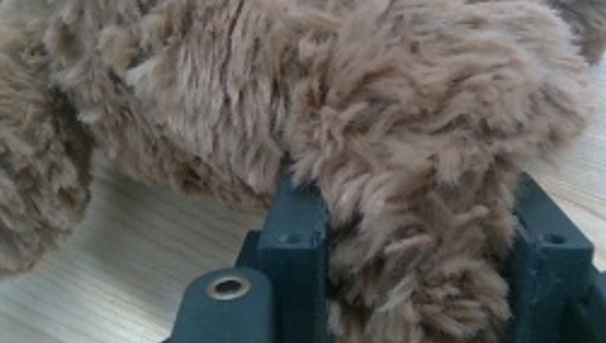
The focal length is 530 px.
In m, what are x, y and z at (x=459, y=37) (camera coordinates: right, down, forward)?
(0.023, -0.019, 0.074)

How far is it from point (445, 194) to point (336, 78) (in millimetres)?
24

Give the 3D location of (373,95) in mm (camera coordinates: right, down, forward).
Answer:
(10, -11, 76)

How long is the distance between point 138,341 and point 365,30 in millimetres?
128

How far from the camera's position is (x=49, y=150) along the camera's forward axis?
0.13 m

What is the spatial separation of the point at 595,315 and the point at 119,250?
0.539 ft

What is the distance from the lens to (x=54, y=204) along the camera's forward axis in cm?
13.5

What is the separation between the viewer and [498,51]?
71 mm

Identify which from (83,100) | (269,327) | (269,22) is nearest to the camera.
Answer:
(269,327)

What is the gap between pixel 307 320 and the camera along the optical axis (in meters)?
0.07

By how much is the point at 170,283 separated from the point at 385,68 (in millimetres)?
127

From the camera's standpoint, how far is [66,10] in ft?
0.36

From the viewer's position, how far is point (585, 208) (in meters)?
0.17

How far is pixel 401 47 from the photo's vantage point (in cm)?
7.6

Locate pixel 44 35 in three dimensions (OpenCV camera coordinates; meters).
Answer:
(-0.056, -0.030, 0.121)

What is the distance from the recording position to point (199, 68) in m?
0.09

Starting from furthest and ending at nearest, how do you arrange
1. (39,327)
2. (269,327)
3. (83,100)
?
(39,327), (83,100), (269,327)

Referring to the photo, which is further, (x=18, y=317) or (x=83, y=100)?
(x=18, y=317)

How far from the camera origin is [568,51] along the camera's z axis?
7.3 centimetres

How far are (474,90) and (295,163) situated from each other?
0.100 ft

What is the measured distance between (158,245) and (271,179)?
0.370 ft

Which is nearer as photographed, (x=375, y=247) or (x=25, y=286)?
(x=375, y=247)
